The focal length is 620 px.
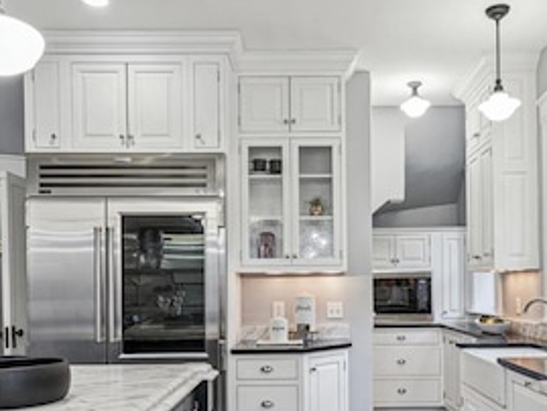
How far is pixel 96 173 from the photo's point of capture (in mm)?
3946

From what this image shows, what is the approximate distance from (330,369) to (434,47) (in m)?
2.23

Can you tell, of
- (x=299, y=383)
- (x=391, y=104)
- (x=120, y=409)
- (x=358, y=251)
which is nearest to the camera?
(x=120, y=409)

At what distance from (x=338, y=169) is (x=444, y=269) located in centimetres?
273

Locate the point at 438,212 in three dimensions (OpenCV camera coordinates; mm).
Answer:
(1957, 98, 7198)

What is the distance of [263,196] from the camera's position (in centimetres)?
427

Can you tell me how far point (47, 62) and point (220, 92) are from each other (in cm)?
107

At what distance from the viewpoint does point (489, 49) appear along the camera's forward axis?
4.19 meters

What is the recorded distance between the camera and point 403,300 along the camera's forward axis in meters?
6.31

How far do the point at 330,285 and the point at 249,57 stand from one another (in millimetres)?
1646

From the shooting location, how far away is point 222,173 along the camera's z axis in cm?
390

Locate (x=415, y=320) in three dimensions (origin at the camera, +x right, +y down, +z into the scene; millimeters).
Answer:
(1477, 1189, 6162)

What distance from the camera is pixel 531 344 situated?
3.35 m

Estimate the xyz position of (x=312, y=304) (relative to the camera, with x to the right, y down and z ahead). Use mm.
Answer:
(273, 684, 4167)

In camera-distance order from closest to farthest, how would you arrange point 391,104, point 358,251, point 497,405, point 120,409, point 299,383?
1. point 120,409
2. point 497,405
3. point 299,383
4. point 358,251
5. point 391,104

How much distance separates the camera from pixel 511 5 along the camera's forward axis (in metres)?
3.51

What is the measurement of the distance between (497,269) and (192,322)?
2.07 m

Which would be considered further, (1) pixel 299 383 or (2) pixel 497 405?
(1) pixel 299 383

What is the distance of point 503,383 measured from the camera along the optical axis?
2.73 meters

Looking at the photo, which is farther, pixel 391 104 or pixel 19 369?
pixel 391 104

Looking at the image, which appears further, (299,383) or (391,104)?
(391,104)

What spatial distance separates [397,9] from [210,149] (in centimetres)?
136

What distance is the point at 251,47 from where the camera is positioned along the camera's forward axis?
4.20m
